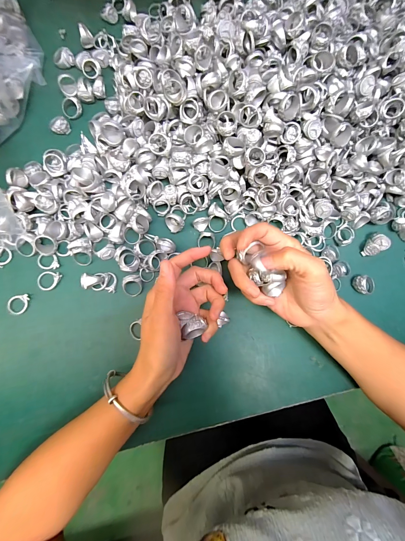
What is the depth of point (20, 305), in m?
0.296
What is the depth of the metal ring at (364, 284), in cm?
32.0
